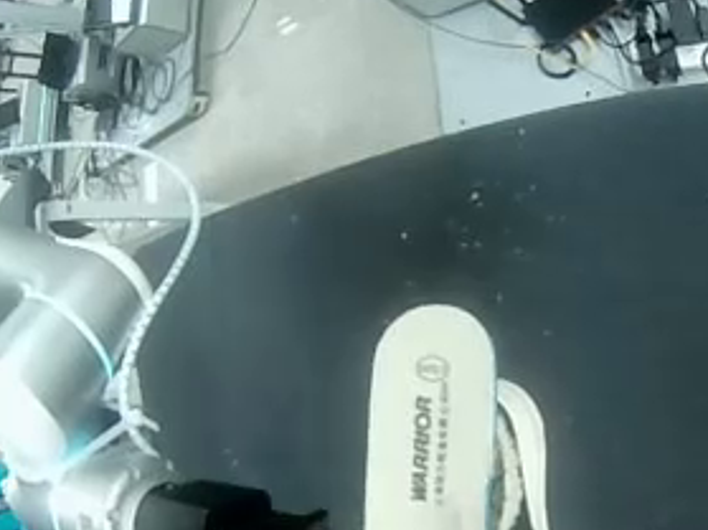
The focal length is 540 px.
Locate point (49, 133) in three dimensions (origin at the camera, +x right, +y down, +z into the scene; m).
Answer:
(-1.816, -0.851, 2.746)

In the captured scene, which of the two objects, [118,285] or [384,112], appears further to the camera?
[384,112]

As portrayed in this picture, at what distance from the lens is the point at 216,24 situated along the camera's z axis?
1.83 m

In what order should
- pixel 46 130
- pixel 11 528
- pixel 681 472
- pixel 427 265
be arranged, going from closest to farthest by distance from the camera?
pixel 681 472
pixel 427 265
pixel 11 528
pixel 46 130

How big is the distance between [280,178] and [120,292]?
120.6 centimetres

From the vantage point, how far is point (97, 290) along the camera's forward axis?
37.8 cm

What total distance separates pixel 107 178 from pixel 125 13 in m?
0.91

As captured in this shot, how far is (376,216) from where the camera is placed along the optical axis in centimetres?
44.3

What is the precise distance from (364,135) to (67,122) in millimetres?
2289

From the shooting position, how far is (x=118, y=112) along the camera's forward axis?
7.045ft

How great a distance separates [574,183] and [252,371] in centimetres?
37.2

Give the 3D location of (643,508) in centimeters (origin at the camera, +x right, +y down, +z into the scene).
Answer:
(19.7, 16.3, 30.0)

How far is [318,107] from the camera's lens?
1471 mm

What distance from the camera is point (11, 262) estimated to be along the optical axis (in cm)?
36.8

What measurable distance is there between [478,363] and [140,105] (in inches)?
83.63

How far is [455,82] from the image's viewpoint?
1120mm

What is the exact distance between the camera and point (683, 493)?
28.2 centimetres

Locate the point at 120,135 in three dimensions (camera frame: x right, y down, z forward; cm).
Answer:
(-102.3, -59.3, 213.8)

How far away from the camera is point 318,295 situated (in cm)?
48.6

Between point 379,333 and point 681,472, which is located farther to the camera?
point 379,333

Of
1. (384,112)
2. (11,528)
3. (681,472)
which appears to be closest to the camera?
(681,472)

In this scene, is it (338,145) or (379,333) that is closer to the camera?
(379,333)

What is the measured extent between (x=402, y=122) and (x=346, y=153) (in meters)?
0.19
